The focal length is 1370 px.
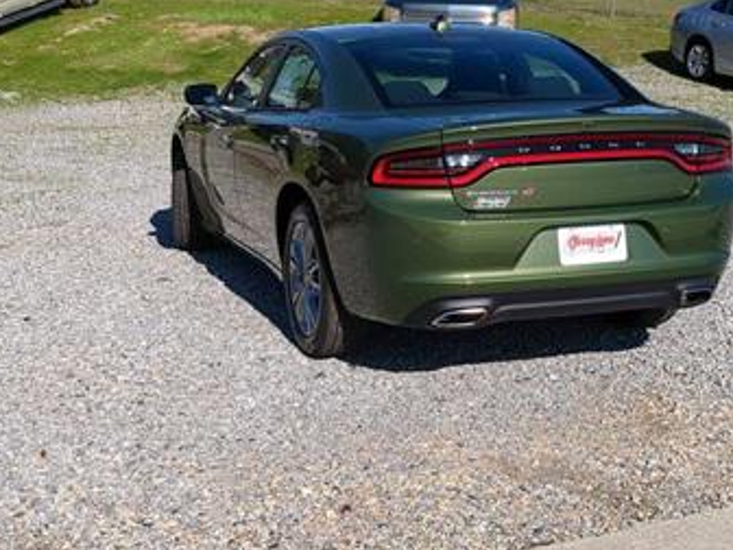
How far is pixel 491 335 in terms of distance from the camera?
21.8 ft

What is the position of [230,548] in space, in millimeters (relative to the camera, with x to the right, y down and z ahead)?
(-431, 867, 4379)

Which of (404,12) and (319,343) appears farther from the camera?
(404,12)

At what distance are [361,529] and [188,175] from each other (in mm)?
4348

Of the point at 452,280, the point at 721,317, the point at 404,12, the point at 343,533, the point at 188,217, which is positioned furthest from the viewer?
the point at 404,12

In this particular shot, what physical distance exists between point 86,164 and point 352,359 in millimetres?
6725

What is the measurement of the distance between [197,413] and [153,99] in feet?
41.6

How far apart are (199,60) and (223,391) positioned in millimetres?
14653

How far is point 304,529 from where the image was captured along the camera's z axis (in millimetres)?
4519

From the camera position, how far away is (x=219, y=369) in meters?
6.19

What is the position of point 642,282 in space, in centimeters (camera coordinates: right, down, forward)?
(115, 3, 570)

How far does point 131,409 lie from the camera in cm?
566

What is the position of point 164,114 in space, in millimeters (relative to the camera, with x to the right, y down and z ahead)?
(-2406, -1915, 16381)

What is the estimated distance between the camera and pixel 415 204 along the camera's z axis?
5448mm

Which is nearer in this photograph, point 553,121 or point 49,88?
point 553,121

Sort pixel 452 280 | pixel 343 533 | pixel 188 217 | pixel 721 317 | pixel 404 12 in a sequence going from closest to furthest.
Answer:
pixel 343 533
pixel 452 280
pixel 721 317
pixel 188 217
pixel 404 12

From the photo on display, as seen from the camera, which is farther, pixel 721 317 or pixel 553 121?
pixel 721 317

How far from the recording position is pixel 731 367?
6.25 meters

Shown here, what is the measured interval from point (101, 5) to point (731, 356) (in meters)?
19.5

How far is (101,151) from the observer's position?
13214 millimetres

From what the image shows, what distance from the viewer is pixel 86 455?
5.15 meters

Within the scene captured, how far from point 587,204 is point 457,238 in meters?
0.59

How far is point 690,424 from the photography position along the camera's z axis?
5.52m
